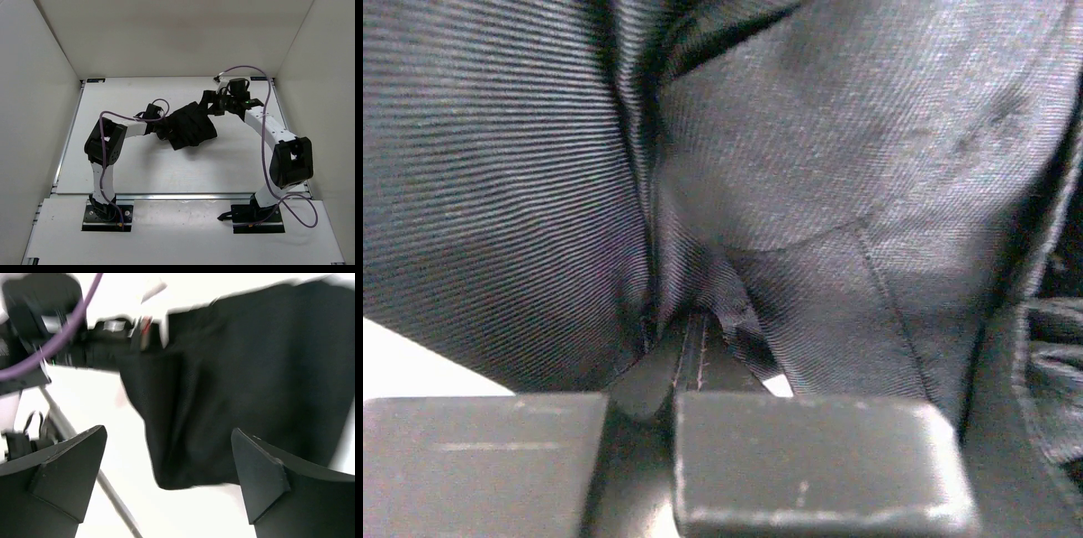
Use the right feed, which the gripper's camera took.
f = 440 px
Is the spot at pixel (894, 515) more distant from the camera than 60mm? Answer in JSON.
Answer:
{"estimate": false}
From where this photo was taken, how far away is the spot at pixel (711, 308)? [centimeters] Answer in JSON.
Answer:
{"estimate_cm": 14.6}
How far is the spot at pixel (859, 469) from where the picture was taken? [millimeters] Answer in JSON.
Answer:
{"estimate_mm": 30}
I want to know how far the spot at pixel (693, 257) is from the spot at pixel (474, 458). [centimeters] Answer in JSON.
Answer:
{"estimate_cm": 11.8}
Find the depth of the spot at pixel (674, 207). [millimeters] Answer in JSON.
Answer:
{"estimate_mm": 141}
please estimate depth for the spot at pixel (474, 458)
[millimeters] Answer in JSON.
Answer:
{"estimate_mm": 31}
